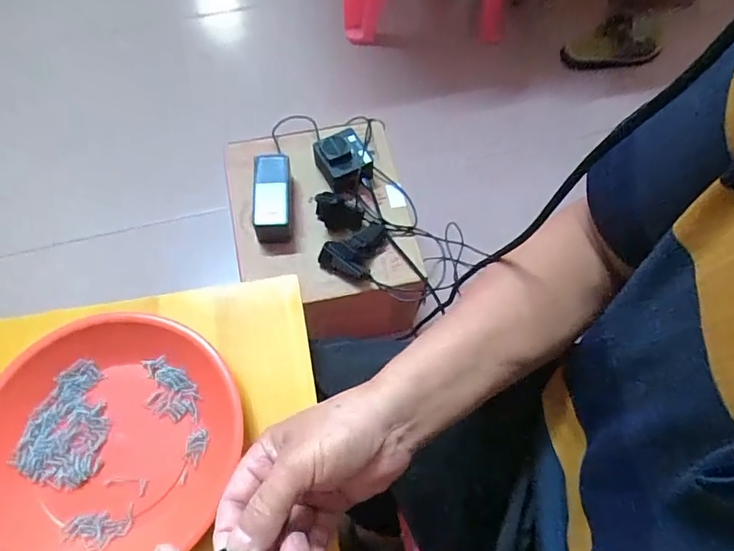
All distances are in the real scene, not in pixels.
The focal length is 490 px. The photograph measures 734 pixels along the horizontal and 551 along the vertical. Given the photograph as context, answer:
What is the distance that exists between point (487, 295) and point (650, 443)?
13.7 centimetres

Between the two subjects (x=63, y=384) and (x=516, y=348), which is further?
(x=63, y=384)

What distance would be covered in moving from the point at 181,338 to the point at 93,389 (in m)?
0.080

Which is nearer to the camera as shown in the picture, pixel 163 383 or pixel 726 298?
pixel 726 298

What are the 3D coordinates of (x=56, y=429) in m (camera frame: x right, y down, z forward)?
(-0.238, 0.118, 0.362)

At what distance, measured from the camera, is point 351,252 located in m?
0.721

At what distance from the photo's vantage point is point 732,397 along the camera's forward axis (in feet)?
0.718

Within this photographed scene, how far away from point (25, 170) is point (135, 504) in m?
0.836

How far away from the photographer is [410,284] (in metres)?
0.731

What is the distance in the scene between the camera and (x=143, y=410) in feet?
1.229

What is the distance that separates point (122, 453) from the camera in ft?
1.186

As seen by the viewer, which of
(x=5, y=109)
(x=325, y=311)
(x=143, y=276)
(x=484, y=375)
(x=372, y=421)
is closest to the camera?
(x=372, y=421)

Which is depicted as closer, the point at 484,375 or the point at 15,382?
the point at 484,375

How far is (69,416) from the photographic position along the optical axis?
1.195 feet

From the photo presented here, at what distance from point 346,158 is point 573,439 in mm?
542

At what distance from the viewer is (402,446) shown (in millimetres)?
294

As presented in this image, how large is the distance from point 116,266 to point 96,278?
55mm

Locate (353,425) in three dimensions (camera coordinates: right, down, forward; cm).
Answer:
(-0.8, 8.8, 27.7)

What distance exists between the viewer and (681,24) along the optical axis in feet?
4.139

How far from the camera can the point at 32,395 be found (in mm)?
367

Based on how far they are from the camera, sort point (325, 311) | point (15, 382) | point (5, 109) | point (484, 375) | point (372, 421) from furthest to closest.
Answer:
point (5, 109), point (325, 311), point (15, 382), point (484, 375), point (372, 421)

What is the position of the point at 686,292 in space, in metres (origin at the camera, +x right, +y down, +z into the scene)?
(0.172, 0.010, 0.265)

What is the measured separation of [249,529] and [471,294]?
0.217 metres
